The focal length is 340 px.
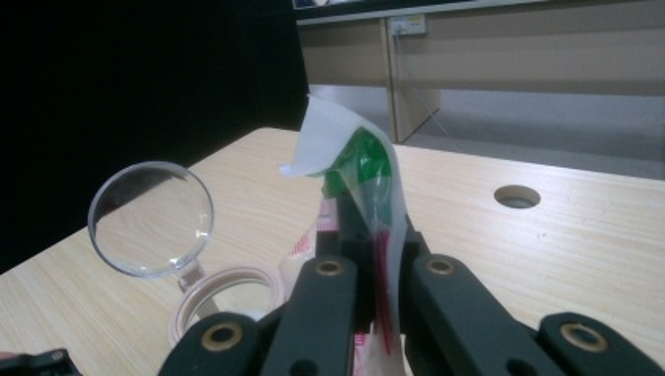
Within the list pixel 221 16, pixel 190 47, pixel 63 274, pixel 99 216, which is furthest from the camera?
pixel 221 16

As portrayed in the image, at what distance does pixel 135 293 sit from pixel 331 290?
0.393 metres

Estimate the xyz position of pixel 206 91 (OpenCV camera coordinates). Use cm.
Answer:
(-35.9, -28.1, 97.7)

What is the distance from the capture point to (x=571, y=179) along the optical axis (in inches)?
16.09

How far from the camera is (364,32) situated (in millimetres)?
1657

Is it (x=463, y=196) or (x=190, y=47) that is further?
(x=190, y=47)

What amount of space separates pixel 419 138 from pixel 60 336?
1.753 metres

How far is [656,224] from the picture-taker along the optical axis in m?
0.330

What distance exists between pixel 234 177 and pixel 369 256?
51.2cm

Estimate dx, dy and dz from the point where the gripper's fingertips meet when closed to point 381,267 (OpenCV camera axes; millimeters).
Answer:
(3, 10, -33)

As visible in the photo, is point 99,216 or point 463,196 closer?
point 99,216

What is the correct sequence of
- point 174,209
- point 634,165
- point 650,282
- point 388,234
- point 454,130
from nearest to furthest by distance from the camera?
1. point 388,234
2. point 174,209
3. point 650,282
4. point 634,165
5. point 454,130

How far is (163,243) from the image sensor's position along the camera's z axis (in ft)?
0.790

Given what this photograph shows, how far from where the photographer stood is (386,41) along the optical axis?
1.600 metres

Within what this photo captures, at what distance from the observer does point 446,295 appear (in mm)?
63

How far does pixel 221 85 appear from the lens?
3.346ft

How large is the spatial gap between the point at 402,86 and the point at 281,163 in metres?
1.346

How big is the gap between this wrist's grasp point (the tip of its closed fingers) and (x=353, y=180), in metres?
0.012

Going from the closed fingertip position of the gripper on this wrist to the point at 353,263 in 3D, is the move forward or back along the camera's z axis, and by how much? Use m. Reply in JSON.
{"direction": "back", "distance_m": 0.037}

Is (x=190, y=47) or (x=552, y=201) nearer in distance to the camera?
(x=552, y=201)

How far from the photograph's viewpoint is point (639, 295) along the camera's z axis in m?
0.274

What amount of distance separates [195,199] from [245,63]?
0.949m

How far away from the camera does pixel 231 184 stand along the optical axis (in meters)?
0.549

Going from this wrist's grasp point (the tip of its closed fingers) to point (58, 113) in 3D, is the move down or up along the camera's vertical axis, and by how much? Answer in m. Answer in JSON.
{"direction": "up", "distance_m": 0.163}

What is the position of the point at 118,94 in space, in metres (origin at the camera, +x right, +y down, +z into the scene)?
(-0.490, -0.218, 0.778)

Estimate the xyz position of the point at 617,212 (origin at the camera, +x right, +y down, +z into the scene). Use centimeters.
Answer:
(29.8, 2.4, 35.2)

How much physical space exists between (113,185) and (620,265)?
41.0 centimetres
